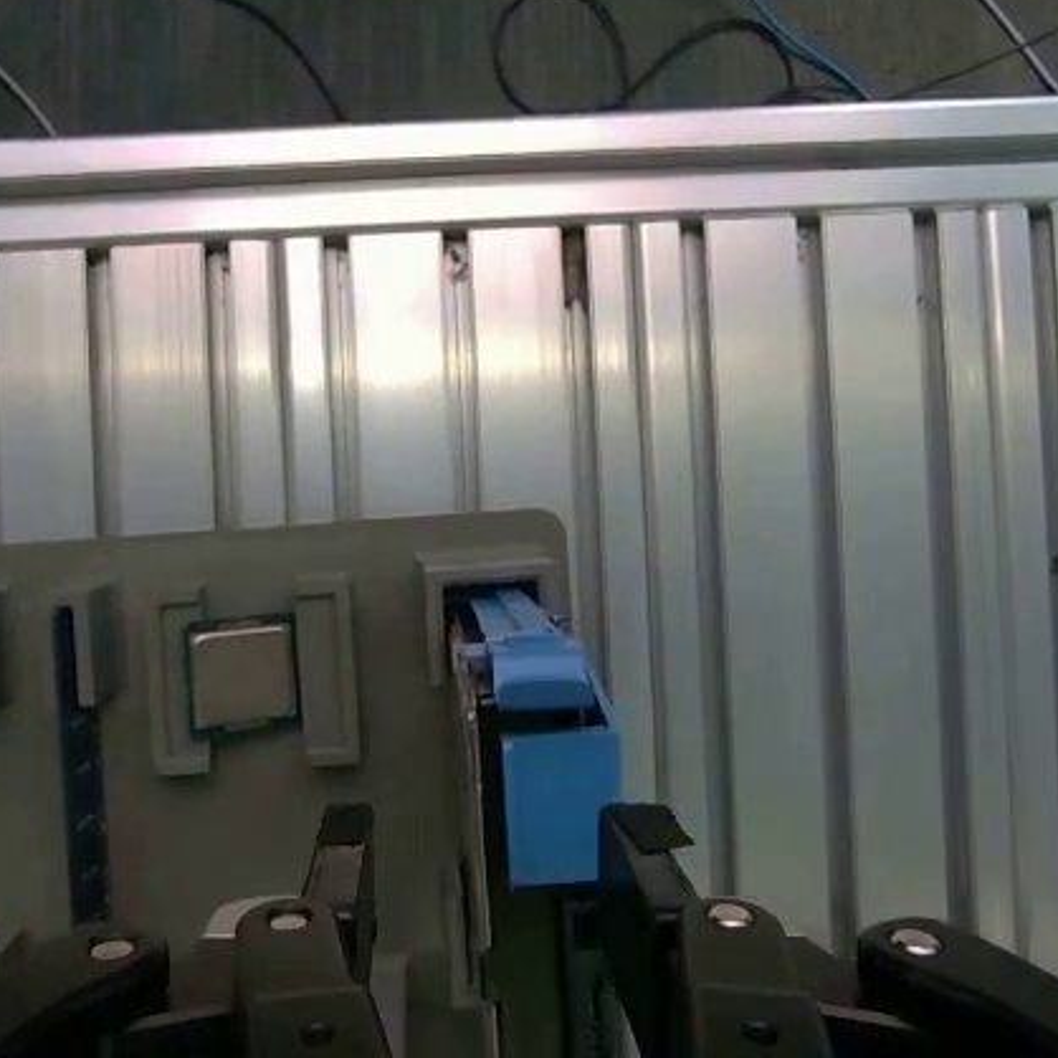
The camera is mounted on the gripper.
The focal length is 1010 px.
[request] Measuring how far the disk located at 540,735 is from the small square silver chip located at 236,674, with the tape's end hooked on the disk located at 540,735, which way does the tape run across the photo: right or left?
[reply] left
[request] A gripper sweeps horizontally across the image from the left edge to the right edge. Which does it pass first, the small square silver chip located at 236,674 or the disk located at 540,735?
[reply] the small square silver chip
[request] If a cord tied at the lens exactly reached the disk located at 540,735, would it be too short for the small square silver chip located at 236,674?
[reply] yes
